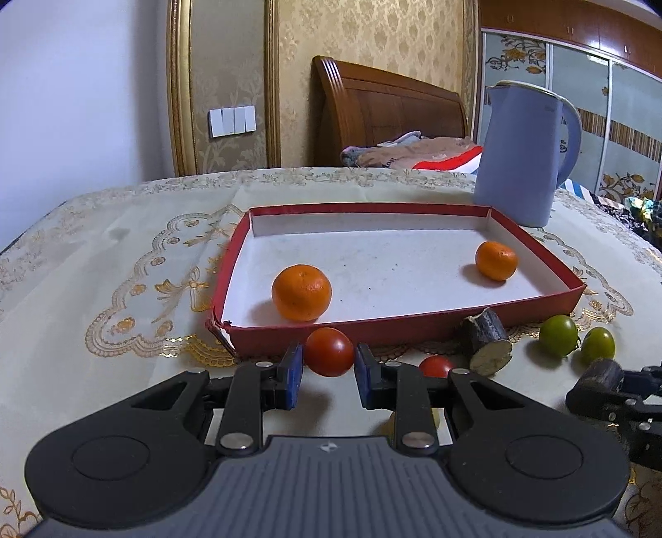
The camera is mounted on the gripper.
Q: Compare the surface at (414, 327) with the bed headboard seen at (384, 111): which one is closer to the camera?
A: The surface at (414, 327).
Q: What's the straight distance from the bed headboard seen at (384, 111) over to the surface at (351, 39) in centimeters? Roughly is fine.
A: Roughly 41 centimeters.
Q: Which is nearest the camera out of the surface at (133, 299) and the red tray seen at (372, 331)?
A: The red tray seen at (372, 331).
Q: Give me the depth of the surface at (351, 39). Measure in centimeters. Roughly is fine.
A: Roughly 116 centimeters.
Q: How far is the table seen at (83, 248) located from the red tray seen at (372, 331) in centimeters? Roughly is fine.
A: Roughly 40 centimeters.
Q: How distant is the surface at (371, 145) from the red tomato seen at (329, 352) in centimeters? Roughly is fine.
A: Roughly 136 centimeters.
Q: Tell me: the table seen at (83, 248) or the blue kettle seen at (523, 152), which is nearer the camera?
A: The table.
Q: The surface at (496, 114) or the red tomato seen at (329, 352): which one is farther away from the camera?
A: The surface at (496, 114).
